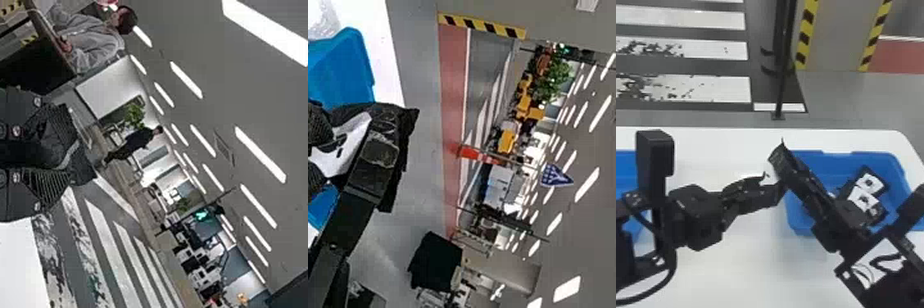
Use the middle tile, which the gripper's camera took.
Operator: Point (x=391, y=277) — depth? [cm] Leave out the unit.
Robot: 378.9
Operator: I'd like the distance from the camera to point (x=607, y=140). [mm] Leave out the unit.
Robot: 5787
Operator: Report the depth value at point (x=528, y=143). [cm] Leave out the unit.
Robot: 951.8
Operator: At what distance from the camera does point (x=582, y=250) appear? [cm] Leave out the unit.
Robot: 490.2
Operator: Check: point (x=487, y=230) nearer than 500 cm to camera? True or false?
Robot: false
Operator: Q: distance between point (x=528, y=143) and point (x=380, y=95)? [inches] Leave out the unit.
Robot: 361.7
